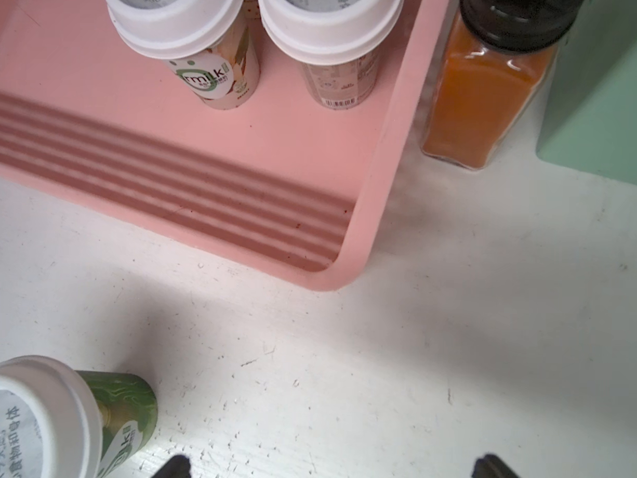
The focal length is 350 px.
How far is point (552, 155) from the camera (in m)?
0.21
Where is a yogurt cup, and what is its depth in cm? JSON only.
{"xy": [175, 5], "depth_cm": 16.2}
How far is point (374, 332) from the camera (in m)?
0.21
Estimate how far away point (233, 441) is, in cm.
20.9
